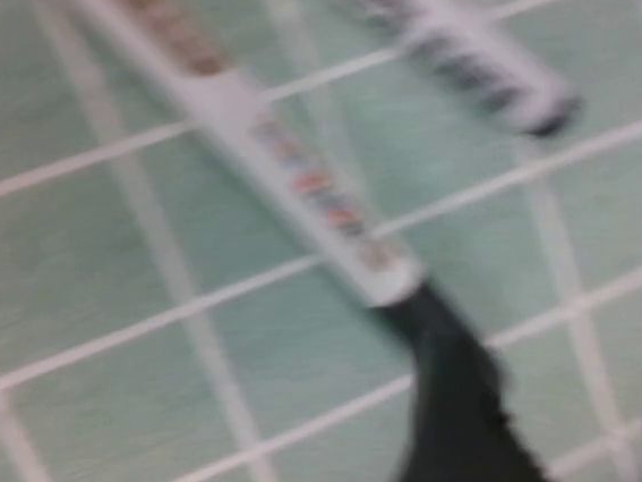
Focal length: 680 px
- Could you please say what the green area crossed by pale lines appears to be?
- It appears to be a tiled or tile-patterned surface.
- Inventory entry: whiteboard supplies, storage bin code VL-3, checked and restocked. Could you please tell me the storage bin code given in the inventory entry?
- The storage bin code is VL-3.
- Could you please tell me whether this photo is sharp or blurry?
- The photo is quite blurry, with soft edges and unreadable lettering.
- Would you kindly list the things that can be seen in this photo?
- There are two white, pen-like sticks with printed markings, a dark gripper-like shape, and a green surface with a grid of pale lines.
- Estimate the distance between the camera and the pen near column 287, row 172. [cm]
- About 14.2 cm
